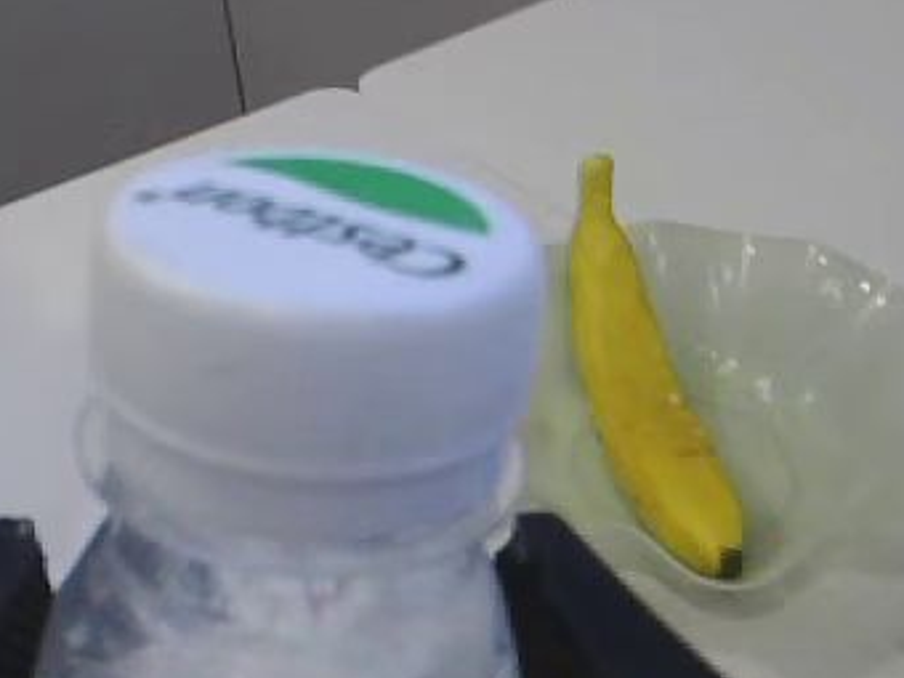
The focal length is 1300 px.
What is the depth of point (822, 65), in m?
0.865
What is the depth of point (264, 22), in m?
1.714
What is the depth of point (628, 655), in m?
0.090
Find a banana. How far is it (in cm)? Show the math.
Pixel: (647, 389)
Edges: (585, 398), (674, 364)
Span in the image = √((674 - 585)² + (398 - 364)²) = 95 px
Actual span ≈ 4.2 cm
Depth = focal length × actual span / span in the image = 1300 × 4.2 / 95 = 57.5 cm
